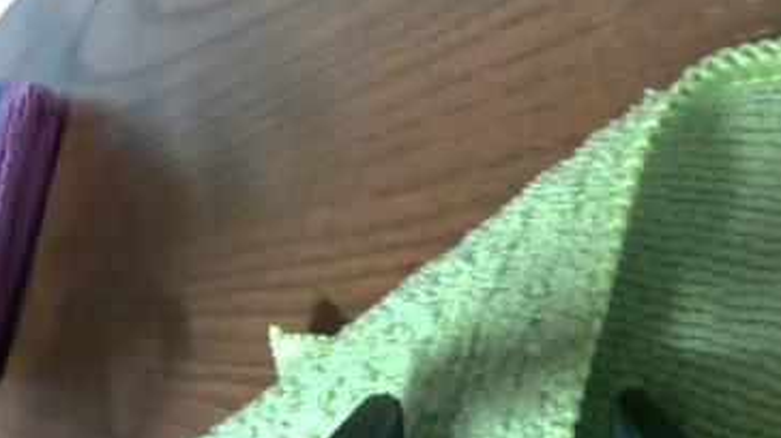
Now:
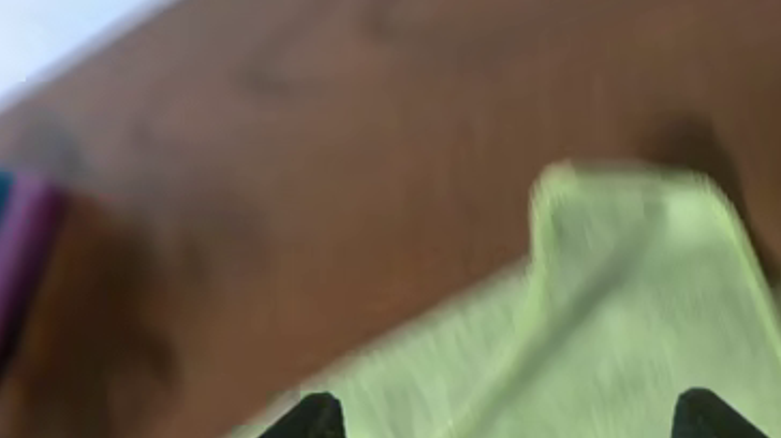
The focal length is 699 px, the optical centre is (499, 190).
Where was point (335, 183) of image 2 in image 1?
[447, 20]
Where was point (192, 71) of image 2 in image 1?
out of view
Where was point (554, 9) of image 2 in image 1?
out of view
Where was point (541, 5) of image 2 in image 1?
out of view
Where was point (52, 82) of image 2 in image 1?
out of view
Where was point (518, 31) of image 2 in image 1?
out of view
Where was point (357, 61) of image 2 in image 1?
out of view
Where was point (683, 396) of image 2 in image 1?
on the gripper
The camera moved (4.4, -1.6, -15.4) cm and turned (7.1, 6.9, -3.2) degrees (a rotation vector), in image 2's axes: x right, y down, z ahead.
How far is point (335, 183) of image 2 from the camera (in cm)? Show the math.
In image 1: (447, 20)
Lens distortion: small
With the camera's turn undone = (447, 20) rotated by (-7.1, -6.9, 3.2) degrees = (370, 103)
Disparity in y = 103 - 183 = -80 px
Pixels from centre = 103 - 190 = -87 px
Depth = (focal length * move down - pixels from centre * move ahead) / disparity = (699 * (-1.6) - (-87) * (-15.4)) / (-80) = (-1118.4 - 1339.8) / (-80) = -2458.2 / (-80) = 30.7 cm
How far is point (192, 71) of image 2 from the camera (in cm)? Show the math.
In image 1: out of view, so can't triangulate
Depth ~ 42.0 cm
